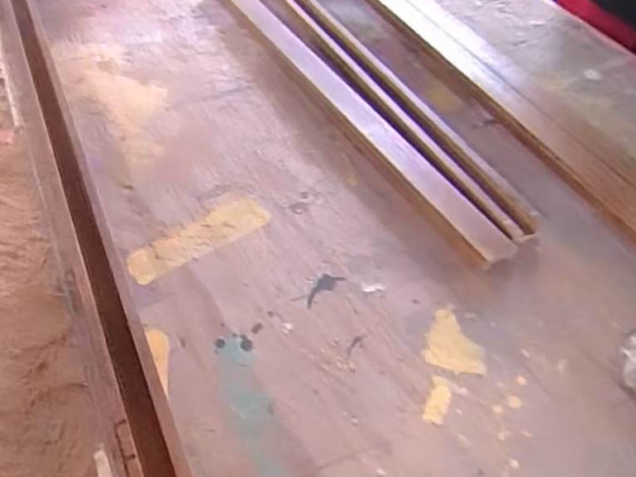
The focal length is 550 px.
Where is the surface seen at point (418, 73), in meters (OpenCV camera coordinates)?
(0.199, -0.337, 1.144)

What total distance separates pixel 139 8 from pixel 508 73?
0.786 m

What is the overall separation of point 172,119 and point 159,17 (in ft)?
1.079

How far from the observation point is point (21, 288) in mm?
1587

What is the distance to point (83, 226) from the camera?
785 mm

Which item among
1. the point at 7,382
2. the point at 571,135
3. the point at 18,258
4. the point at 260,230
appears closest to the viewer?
the point at 260,230

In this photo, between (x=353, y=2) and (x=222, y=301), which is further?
(x=353, y=2)

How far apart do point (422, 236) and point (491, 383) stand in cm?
24.0

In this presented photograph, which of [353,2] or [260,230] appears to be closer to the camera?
[260,230]

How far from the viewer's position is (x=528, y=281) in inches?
32.65

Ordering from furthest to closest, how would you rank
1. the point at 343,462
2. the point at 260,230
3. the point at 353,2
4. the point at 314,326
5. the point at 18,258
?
the point at 18,258 → the point at 353,2 → the point at 260,230 → the point at 314,326 → the point at 343,462

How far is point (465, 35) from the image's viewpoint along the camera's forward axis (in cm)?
120.5

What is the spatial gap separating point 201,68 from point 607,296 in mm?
814

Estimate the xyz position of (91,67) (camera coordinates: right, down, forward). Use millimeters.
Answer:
(-453, -342, 1057)

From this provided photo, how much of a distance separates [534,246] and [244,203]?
17.46 inches

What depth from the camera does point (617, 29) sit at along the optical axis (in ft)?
4.645

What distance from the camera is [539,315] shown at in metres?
0.794

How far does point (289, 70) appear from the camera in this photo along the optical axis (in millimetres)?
1089

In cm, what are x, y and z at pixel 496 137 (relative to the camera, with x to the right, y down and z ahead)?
(32.1, -18.5, 104.4)

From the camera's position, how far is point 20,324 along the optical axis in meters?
1.513

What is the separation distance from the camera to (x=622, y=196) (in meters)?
0.932

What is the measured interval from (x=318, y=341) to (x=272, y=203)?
253 millimetres

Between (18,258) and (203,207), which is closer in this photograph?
(203,207)
